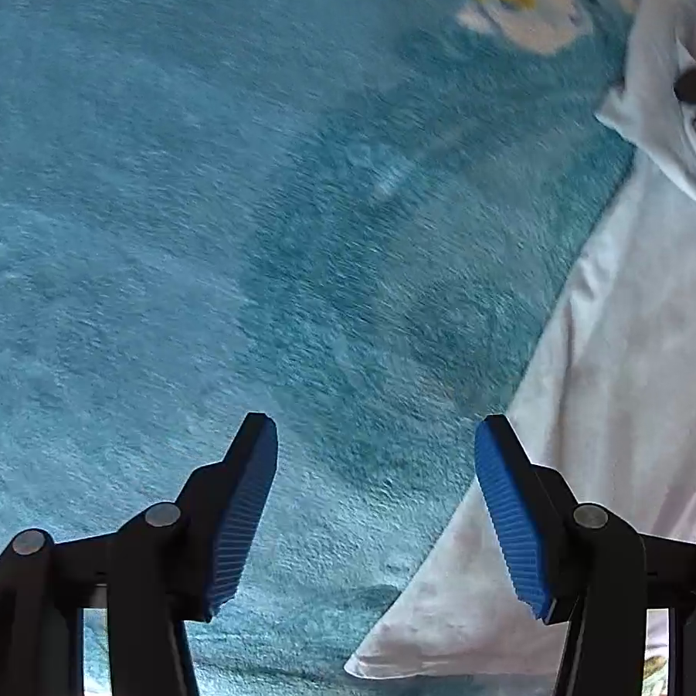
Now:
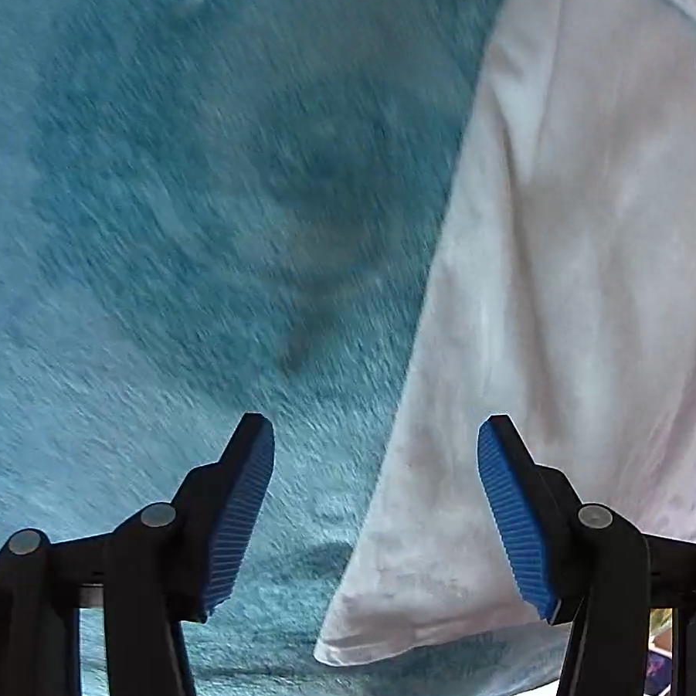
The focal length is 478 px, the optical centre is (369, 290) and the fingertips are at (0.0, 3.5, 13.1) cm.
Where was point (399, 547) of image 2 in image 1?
[432, 595]
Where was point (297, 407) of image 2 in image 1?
[396, 492]
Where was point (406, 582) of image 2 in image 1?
[427, 622]
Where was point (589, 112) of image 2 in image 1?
[630, 316]
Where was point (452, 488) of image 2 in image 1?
[480, 563]
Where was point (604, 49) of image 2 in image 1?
[654, 268]
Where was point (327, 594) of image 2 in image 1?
[370, 622]
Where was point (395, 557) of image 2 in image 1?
[426, 602]
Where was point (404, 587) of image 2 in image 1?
[425, 625]
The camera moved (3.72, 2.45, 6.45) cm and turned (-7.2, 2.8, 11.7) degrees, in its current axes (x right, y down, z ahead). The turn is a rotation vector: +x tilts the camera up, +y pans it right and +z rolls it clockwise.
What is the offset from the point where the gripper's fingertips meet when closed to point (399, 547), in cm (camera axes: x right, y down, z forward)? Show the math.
Same point in image 1: (432, 595)
Lens distortion: too large to triangulate
Depth by eye: about 15.1 cm
Right of the camera: about 1.1 cm
Down from the camera: about 9.1 cm
From the fingertips = (right, down, depth) - fingertips = (1.1, 9.1, 15.1) - (0.0, 3.5, 13.1) = (1.1, 5.6, 2.0) cm
If I closed now, would that point be between the fingertips? no
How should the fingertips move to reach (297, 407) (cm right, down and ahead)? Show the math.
Same point in image 1: (396, 492)
Lens distortion: too large to triangulate
Depth by eye: about 13.7 cm
Right of the camera = (x - centre x) * depth / focal length = (297 - 369) * 13.7 / 478 = -2.1 cm
Down from the camera = (y - centre y) * depth / focal length = (407 - 290) * 13.7 / 478 = 3.4 cm
From the fingertips = (right, down, depth) - fingertips = (-2.1, 3.4, 13.7) - (0.0, 3.5, 13.1) = (-2.1, -0.1, 0.6) cm
If I closed now, would that point be between the fingertips? maybe
